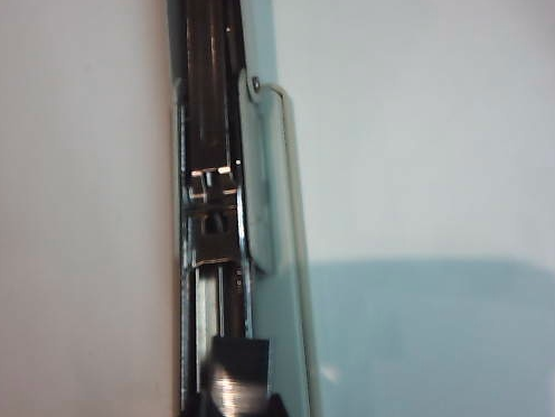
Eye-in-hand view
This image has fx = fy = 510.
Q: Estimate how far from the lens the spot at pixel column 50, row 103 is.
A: I'd estimate 17.1 cm.
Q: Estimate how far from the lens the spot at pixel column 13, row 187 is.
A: I'd estimate 16.3 cm.
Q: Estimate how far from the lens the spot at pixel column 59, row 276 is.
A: I'd estimate 15.3 cm.
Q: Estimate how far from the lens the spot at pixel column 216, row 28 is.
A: I'd estimate 13.8 cm.
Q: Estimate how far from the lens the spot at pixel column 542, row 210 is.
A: I'd estimate 13.9 cm.
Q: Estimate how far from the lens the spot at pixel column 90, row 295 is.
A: I'd estimate 15.0 cm.
